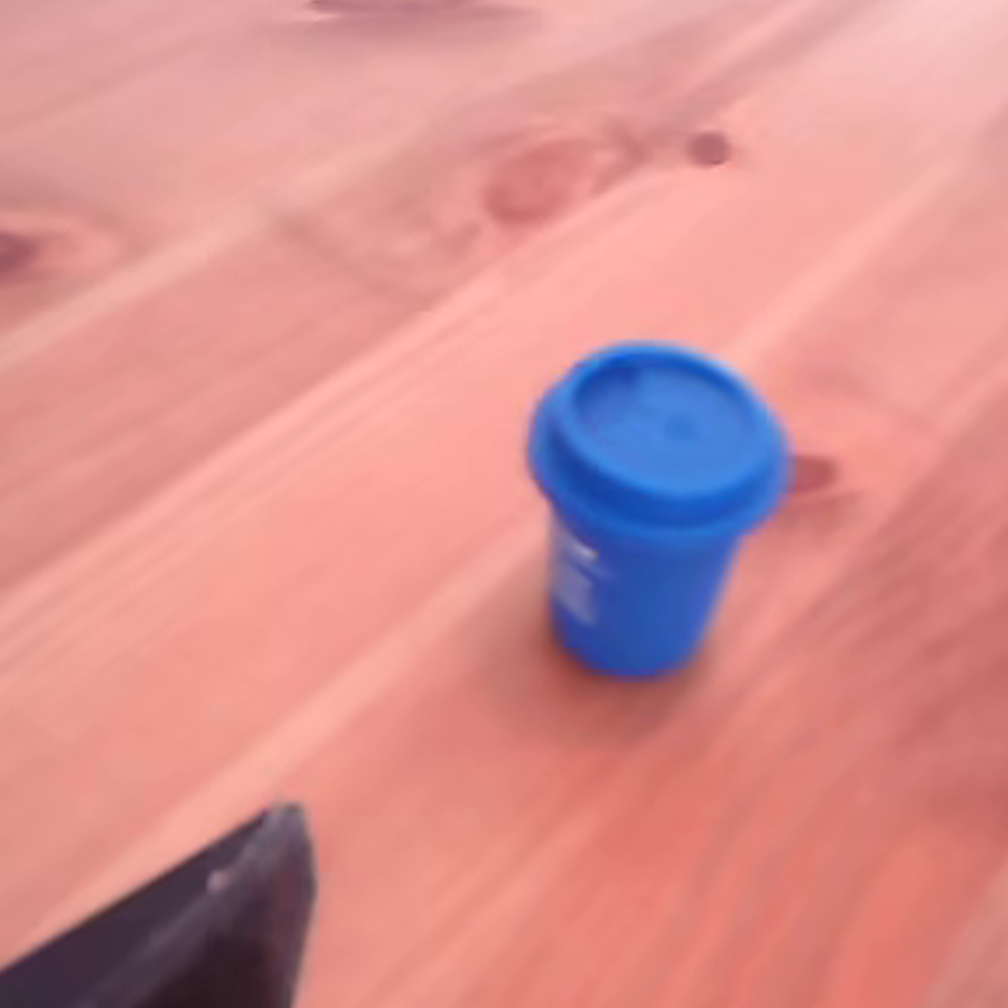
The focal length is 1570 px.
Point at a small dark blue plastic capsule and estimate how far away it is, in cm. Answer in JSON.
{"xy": [649, 512], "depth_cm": 20.8}
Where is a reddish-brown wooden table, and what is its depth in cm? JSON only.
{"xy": [64, 61], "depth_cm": 33.5}
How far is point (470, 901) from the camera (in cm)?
20.8
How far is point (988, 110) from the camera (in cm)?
37.6
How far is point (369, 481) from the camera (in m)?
0.259
